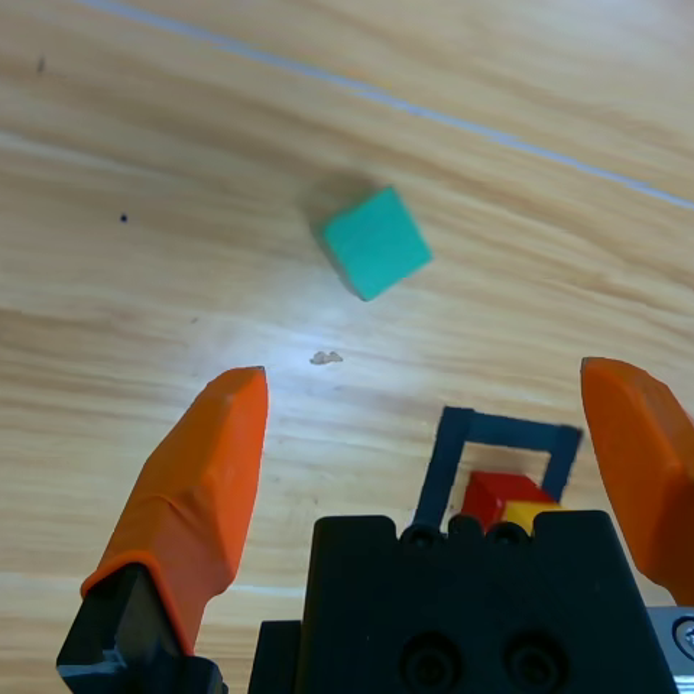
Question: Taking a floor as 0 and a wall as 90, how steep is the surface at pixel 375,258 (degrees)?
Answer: 1

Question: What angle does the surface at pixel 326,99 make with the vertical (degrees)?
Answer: 90

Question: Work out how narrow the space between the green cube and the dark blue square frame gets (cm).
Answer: 10

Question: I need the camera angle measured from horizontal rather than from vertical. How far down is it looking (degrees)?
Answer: 72

